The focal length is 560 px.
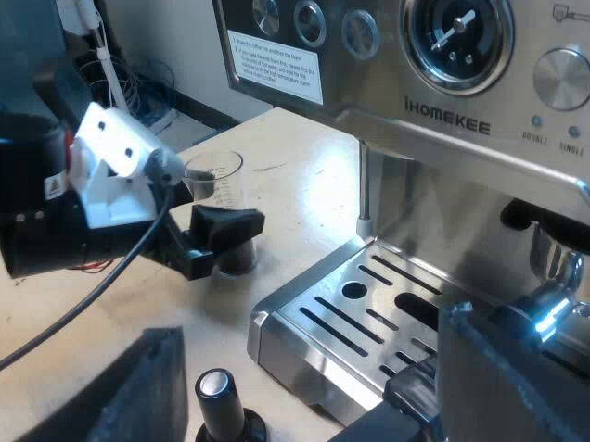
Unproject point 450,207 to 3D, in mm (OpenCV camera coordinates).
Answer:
(107, -10, 390)

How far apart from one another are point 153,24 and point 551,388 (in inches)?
98.16

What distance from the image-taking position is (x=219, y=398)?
0.348 meters

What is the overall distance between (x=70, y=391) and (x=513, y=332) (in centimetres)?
35.3

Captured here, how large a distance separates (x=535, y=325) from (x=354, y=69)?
13.5cm

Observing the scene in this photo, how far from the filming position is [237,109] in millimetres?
2186

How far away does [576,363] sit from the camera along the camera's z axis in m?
0.350

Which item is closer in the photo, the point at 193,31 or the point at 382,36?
the point at 382,36

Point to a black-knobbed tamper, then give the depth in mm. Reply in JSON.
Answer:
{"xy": [217, 397], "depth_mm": 347}

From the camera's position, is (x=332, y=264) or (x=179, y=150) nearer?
(x=332, y=264)

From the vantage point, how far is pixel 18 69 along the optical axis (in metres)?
1.423

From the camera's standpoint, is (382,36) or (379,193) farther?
(379,193)

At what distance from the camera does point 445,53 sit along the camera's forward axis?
20.4 cm

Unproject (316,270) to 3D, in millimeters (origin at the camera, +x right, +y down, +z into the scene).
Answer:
(18, 40, 454)

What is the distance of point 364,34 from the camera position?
227 millimetres

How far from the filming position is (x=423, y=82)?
21.6 centimetres

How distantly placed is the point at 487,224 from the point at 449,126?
0.569 ft

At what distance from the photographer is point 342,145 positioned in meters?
0.721
